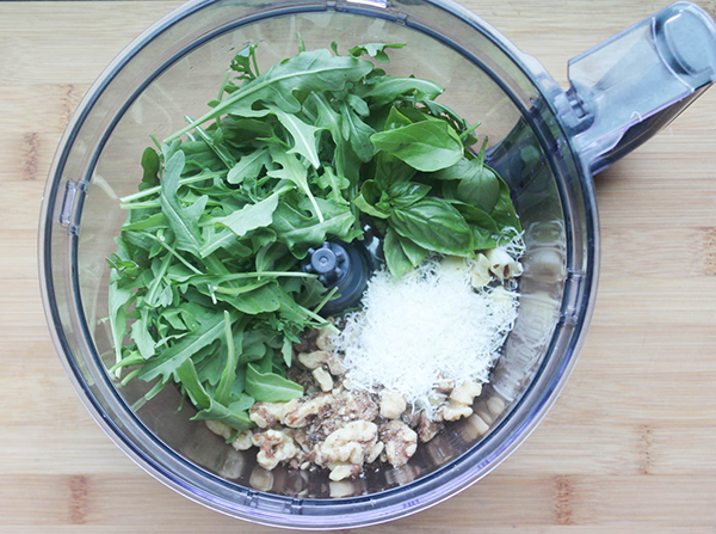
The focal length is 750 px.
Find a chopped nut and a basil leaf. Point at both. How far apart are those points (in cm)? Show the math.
Chopped nut: at (349, 443), depth ≈ 31.7 cm
Basil leaf: at (421, 145), depth ≈ 30.6 cm
Gap across the image ≈ 12.7 cm
Depth gap = 31.7 − 30.6 = 1.1 cm
Straight-line distance = √(gap across the image² + depth gap²) = √(12.7² + 1.1²) = 12.7 cm
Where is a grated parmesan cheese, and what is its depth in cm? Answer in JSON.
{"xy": [426, 331], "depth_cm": 33.2}
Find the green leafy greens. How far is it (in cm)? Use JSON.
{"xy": [279, 209], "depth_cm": 31.2}
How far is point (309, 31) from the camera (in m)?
0.342
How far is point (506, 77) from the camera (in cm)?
32.5
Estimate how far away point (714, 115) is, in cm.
35.8
